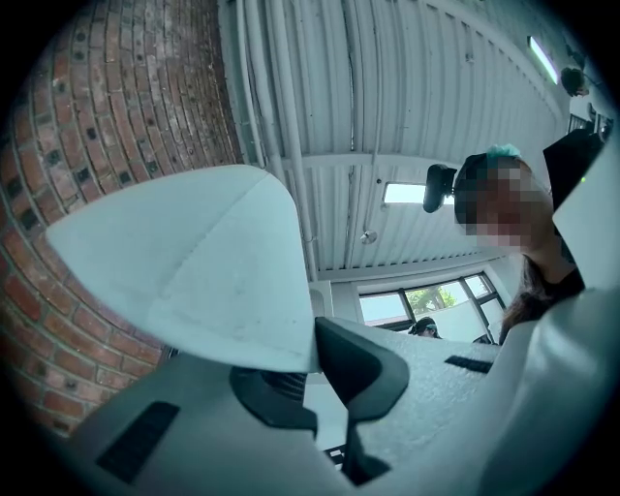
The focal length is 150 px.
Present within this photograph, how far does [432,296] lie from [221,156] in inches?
148.90

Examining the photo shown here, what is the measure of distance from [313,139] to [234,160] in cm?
79.1

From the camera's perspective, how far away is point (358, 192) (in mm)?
1623

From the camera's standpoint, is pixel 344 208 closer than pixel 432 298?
Yes

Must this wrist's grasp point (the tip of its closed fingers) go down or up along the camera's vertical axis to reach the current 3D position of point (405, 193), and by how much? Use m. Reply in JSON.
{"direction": "up", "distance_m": 0.553}

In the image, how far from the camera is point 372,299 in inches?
100.31

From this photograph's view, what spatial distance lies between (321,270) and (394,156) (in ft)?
6.759

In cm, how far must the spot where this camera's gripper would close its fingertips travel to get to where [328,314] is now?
85.5

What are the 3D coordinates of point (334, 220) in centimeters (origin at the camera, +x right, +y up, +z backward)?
(30.4, 33.8, -191.4)

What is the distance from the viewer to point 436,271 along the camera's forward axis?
8.047 ft

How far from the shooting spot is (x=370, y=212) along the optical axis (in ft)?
5.946

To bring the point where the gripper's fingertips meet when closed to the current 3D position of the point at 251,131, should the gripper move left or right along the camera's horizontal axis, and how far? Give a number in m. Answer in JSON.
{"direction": "left", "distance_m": 0.487}

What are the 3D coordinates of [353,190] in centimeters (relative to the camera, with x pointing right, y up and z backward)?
(48.0, 64.6, -161.4)

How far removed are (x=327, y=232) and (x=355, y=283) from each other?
3.581 feet

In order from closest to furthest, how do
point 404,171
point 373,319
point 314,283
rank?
1. point 314,283
2. point 404,171
3. point 373,319

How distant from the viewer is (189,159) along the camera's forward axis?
0.498 metres

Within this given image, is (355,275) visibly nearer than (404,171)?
No

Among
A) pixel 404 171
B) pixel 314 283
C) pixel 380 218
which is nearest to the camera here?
pixel 314 283

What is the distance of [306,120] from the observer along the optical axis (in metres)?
1.128

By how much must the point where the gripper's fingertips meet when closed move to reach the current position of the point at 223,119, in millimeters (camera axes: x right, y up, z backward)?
(-587, 882, -587)

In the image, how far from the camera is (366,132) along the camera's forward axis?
118.6 centimetres

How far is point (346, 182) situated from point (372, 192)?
1.127 ft

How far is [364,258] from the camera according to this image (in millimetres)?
2435

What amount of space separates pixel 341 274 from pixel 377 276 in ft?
2.114

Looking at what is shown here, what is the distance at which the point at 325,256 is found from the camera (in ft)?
7.832

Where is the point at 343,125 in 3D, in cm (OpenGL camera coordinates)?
(30.4, 116.0, -116.5)

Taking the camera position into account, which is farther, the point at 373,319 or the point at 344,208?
the point at 373,319
